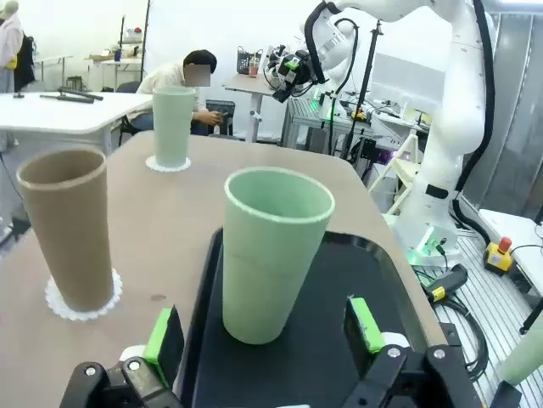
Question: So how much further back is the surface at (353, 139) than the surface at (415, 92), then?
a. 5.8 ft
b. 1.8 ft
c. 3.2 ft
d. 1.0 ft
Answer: d

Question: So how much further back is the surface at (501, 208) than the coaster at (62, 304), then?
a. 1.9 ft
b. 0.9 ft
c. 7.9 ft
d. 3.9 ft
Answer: c

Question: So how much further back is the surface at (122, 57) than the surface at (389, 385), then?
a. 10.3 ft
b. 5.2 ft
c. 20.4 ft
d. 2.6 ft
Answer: a

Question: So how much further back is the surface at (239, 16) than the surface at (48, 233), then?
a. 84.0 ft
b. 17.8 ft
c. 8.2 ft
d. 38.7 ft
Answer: c

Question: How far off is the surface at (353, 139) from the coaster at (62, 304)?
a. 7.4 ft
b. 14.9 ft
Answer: a

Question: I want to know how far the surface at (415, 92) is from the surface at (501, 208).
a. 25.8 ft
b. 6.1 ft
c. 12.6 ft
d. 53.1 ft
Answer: b

